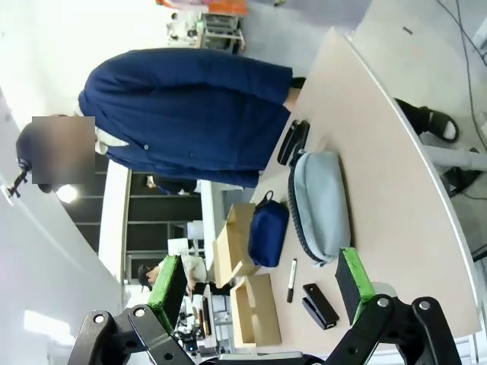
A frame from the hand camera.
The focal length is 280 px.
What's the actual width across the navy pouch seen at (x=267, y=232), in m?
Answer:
approx. 0.101 m
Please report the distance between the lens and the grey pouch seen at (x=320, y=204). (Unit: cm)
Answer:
approx. 50.4 cm
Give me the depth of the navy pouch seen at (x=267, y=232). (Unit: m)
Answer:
approx. 0.781 m
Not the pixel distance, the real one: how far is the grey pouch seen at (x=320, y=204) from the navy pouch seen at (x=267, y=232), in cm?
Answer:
approx. 30.3 cm
